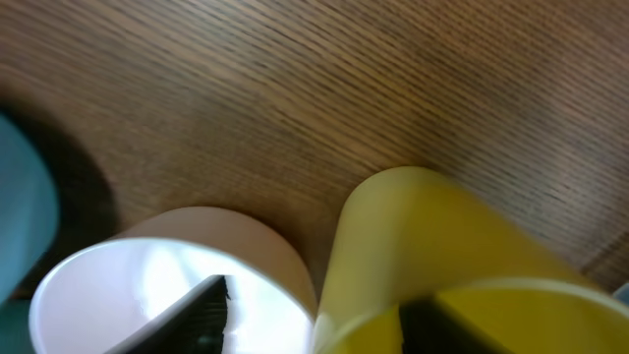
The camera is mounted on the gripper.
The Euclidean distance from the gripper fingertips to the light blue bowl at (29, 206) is 5.1 inches.
